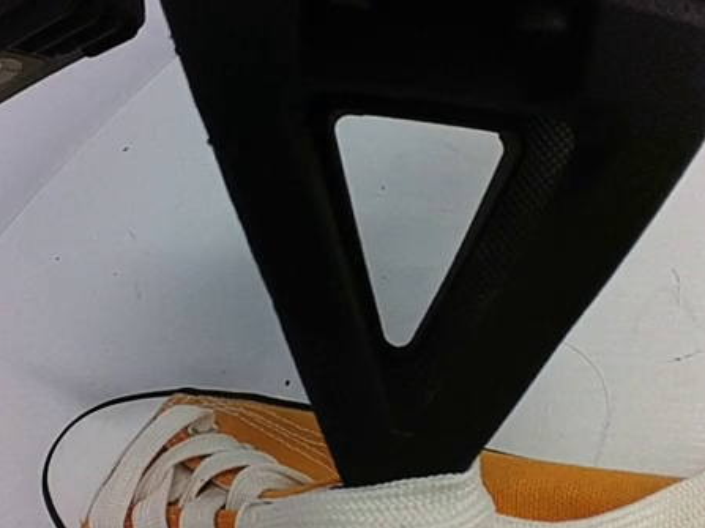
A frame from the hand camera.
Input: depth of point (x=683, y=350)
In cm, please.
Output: 15.4 cm
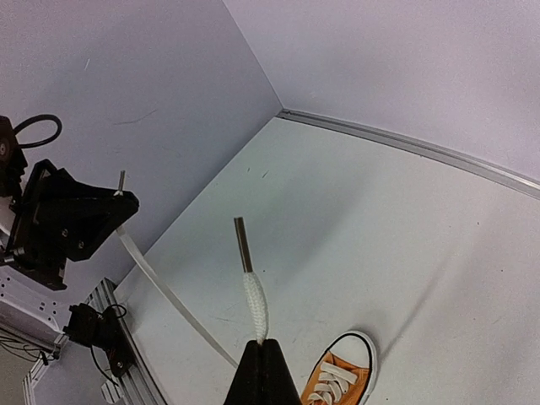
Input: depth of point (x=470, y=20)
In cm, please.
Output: 29.5 cm
